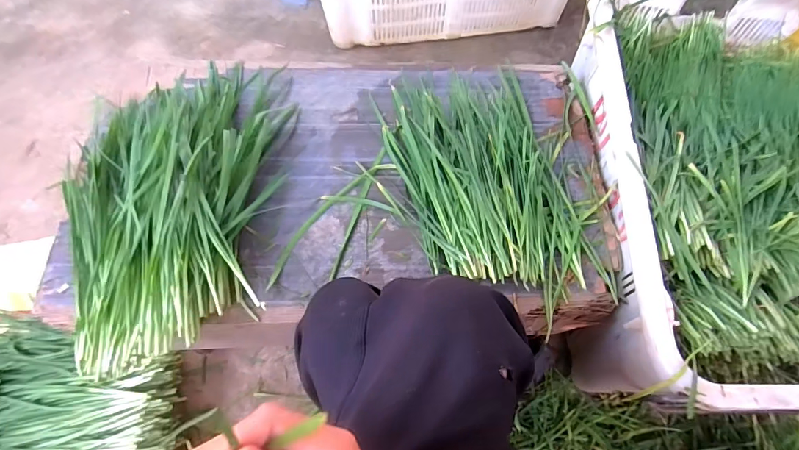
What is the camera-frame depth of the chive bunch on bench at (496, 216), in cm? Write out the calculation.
Opposite edges: (393, 88), (615, 294)
Actual span parallel to the image plane ≈ 41.2 cm
Apparent span = √((615 - 393)² + (294 - 88)²) = 303 px
Focal length ≈ 420 px
Depth = focal length × actual span / apparent span = 420 × 41.2 / 303 = 57.1 cm
